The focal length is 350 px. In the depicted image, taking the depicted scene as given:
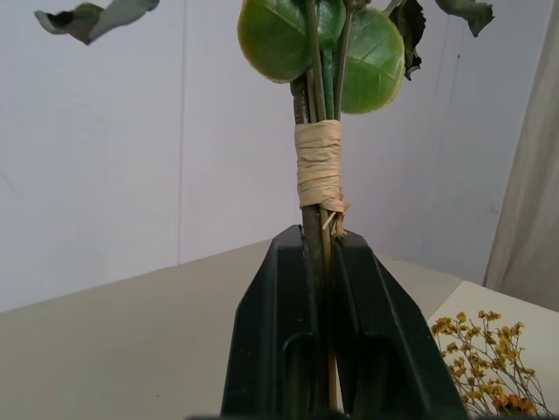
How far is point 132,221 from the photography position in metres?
0.545

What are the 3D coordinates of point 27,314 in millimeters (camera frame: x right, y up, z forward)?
(-335, -136, 451)

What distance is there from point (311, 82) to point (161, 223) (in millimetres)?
539

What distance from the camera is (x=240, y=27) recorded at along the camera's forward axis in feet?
0.306

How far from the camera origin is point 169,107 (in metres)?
0.549

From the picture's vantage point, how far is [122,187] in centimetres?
52.1

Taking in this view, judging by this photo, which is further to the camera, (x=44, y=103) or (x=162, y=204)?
(x=162, y=204)

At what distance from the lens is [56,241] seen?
0.467 m

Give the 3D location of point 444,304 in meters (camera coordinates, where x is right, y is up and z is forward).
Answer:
(0.295, -0.165, 0.614)

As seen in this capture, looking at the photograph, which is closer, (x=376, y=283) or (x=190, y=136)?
(x=376, y=283)

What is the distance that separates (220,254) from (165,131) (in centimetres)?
27.1

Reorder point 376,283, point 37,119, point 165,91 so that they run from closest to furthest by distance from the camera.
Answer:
point 376,283
point 37,119
point 165,91

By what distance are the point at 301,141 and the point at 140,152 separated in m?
0.495

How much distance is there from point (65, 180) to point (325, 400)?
1.626ft

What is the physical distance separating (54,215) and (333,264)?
0.491 m

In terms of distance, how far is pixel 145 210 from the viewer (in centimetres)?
55.8

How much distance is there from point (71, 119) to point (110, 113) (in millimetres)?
53

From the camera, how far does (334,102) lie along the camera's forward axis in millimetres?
94

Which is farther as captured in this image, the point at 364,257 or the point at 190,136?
the point at 190,136

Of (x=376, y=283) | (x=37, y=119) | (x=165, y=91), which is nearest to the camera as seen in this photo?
(x=376, y=283)

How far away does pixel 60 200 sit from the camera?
461mm

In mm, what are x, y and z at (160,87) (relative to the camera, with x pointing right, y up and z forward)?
(-184, 194, 528)

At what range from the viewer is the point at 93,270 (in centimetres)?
51.5
